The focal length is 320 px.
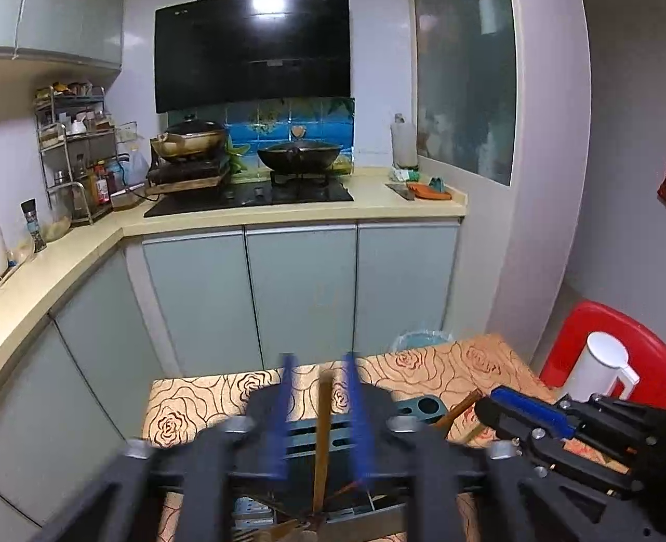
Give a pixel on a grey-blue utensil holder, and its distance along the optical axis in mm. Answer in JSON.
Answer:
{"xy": [425, 403], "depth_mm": 257}

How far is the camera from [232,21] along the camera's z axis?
38.85 inches

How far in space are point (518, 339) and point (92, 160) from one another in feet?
6.16

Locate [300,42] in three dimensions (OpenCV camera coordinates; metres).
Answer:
(-0.122, -0.955, 1.088)

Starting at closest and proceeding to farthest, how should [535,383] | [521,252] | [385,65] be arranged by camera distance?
[535,383] → [521,252] → [385,65]

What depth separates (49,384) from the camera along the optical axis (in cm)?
47.6

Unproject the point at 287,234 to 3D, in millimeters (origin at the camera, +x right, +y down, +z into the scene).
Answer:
(-144, -117, 1011)

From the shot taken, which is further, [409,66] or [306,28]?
[409,66]

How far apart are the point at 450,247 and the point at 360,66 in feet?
3.02

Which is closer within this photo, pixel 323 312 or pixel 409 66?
pixel 323 312

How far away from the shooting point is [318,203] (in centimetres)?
104.2

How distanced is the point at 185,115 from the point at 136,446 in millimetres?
1535

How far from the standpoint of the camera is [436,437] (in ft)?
0.23

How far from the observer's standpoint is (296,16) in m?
1.02

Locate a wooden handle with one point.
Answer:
(322, 460)

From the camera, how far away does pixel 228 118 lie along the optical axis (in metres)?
1.29

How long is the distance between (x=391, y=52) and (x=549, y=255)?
44.64 inches

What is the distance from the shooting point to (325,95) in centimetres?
122.0

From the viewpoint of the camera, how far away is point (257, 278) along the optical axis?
106.5 cm
